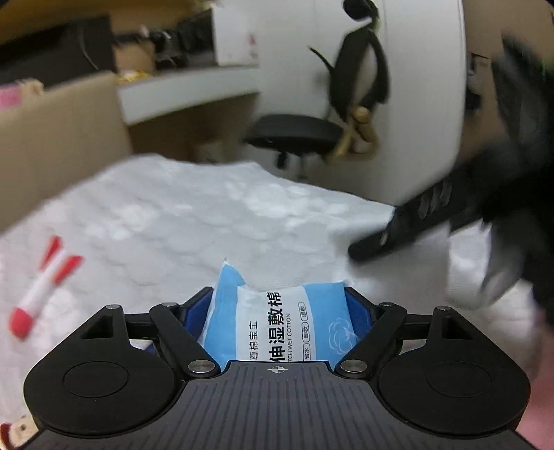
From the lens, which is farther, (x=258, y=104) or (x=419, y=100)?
(x=258, y=104)

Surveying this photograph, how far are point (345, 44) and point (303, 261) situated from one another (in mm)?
1027

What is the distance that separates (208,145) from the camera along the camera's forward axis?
1.64 m

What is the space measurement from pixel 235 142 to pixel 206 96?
60.7 cm

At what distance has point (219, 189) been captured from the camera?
48.1 centimetres

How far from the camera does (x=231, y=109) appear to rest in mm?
1576

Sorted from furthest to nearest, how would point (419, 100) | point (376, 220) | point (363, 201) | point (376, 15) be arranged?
point (419, 100)
point (376, 15)
point (363, 201)
point (376, 220)

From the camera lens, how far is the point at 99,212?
0.47 metres

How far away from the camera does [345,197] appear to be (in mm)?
425

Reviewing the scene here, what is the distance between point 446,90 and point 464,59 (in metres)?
0.19

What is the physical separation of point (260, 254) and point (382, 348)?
259mm

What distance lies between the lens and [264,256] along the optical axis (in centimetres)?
31.6

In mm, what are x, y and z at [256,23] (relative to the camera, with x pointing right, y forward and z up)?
(-124, 1156, 1186)

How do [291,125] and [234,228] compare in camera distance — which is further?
[291,125]

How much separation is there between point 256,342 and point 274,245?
0.24 m

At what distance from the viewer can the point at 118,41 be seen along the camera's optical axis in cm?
96.6

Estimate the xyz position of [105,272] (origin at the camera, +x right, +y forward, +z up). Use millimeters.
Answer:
(-242, 304, -62)

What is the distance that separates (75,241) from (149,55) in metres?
1.38

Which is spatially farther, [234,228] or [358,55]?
[358,55]

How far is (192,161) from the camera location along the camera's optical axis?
174.0cm

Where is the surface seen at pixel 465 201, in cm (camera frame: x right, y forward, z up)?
(8.1, 9.0, 1.2)

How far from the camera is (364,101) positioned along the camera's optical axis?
0.70m

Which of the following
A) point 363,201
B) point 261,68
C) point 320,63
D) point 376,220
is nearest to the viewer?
point 376,220
